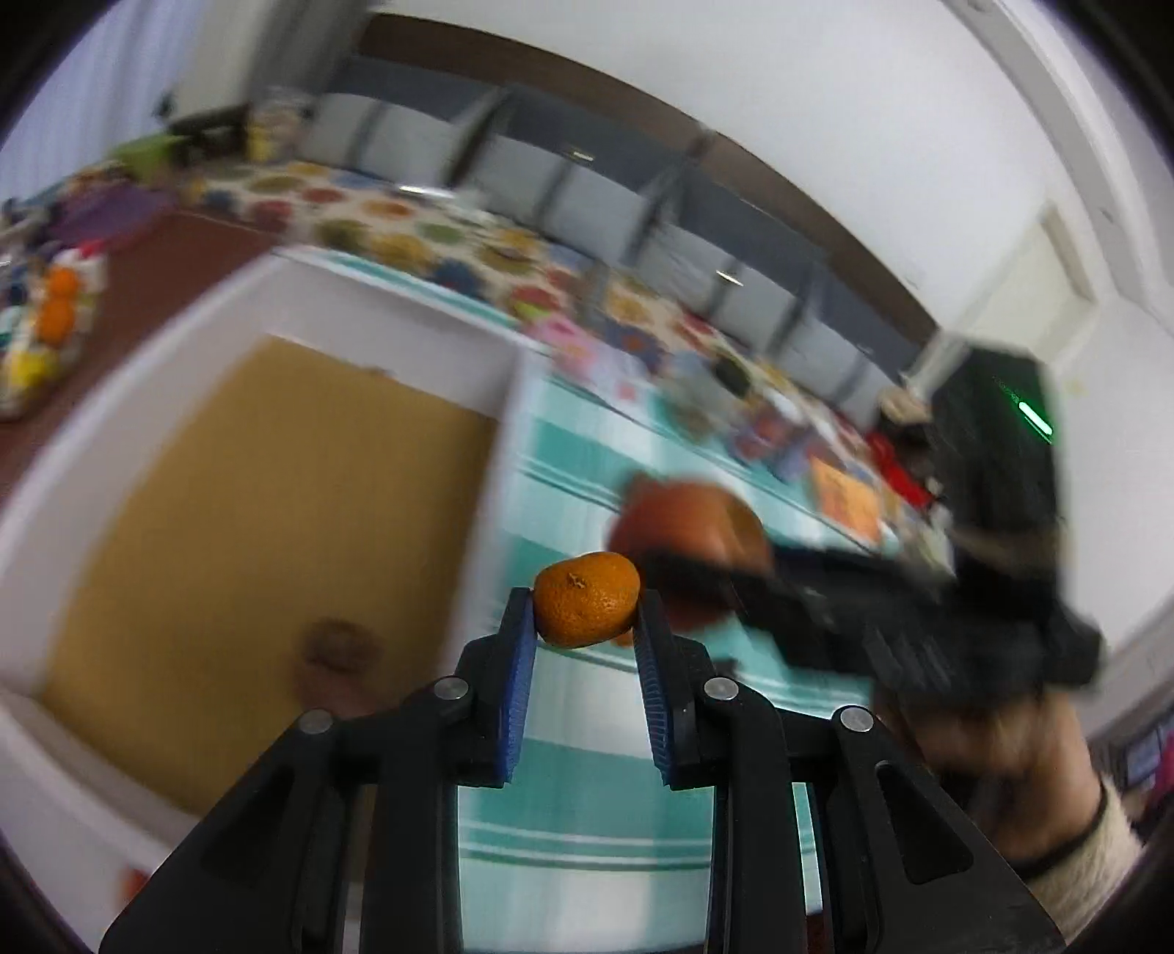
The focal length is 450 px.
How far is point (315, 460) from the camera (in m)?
0.346
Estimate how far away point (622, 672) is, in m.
0.368
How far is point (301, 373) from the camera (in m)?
0.392
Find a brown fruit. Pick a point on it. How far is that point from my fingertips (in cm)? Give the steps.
Where the fingertips would meet: pixel (580, 603), depth ≈ 13.1 cm
Brown fruit: pixel (585, 597), depth ≈ 11.8 cm
Ahead = object depth − fingertip depth = 11.8 − 13.1 = -1.3 cm
Right of the fingertips ≈ 0.1 cm
Down from the fingertips ≈ -0.5 cm
Total distance = √(ahead² + right² + down²) = √((-1.3)² + 0.1² + (-0.5)²) = 1.4 cm
